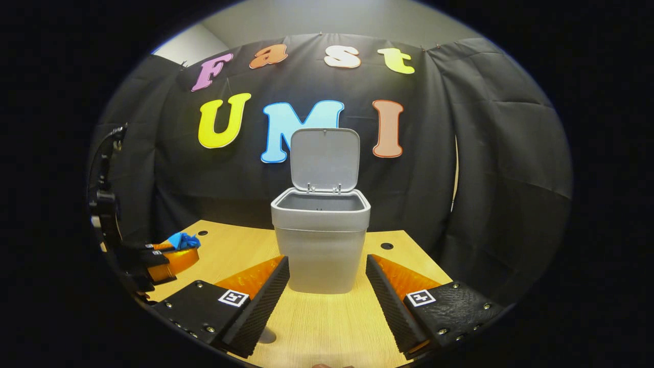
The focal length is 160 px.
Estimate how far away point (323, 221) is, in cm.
27.3
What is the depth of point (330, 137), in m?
0.40
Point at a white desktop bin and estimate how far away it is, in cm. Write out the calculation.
Location: (312, 212)
Edge pixels: (271, 211), (369, 211)
Size in the image = 369 − 271 = 98 px
True size ≈ 17.8 cm
Distance = focal length × true size / size in the image = 160 × 17.8 / 98 = 29.1 cm
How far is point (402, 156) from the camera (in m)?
0.66
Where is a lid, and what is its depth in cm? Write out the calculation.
Location: (323, 146)
Edge pixels: (290, 159), (358, 159)
Size in the image = 358 − 290 = 68 px
True size ≈ 18.4 cm
Distance = focal length × true size / size in the image = 160 × 18.4 / 68 = 43.3 cm
